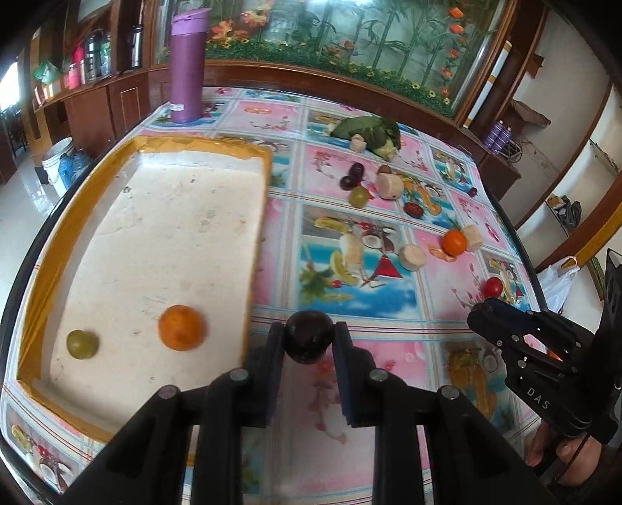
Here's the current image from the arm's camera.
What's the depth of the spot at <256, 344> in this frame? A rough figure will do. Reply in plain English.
Along the camera's viewing axis, the spot at <256, 344> is 0.17 m out.
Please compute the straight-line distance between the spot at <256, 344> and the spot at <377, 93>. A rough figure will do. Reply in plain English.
The vector from the spot at <256, 344> to the spot at <377, 93> has a length of 1.28 m.
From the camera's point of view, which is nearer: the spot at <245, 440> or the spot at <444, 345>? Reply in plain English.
Weighing the spot at <245, 440> against the spot at <444, 345> for camera distance, the nearer is the spot at <245, 440>.
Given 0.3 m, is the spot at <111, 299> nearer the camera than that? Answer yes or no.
Yes.
